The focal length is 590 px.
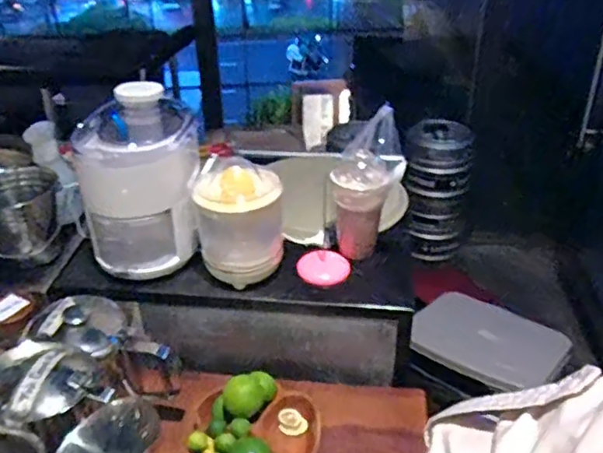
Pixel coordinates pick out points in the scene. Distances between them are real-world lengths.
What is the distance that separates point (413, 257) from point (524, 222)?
40.0 centimetres

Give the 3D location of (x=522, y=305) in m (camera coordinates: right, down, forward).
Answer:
(0.810, 0.289, 2.144)

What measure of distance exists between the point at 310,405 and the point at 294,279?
0.644ft

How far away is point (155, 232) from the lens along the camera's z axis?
0.93 meters

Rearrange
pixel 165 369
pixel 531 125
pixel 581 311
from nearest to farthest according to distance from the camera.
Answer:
pixel 165 369
pixel 531 125
pixel 581 311

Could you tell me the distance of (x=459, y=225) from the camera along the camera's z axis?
6.721 ft

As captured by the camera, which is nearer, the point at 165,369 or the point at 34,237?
the point at 165,369

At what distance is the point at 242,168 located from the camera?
88.1 centimetres

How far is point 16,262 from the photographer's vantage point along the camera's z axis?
0.95 m

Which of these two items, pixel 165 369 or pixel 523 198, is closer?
pixel 165 369

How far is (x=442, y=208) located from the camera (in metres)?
2.03

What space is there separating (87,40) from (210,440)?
1640mm

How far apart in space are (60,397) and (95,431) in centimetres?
13.2

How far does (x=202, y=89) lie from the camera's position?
6.963 ft

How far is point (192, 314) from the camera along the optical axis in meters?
0.94

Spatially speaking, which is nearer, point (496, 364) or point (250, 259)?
point (250, 259)

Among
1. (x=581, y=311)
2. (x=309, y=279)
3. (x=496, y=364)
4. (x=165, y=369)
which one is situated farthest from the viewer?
(x=581, y=311)

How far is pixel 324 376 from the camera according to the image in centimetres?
98.2

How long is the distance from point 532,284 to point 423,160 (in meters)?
0.61

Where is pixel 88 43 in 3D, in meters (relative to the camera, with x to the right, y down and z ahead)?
(-0.729, -0.627, 2.006)

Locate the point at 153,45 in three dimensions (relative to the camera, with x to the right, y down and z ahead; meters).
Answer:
(-0.512, -0.625, 2.025)

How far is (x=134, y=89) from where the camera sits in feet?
3.05

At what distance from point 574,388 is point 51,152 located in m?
0.94
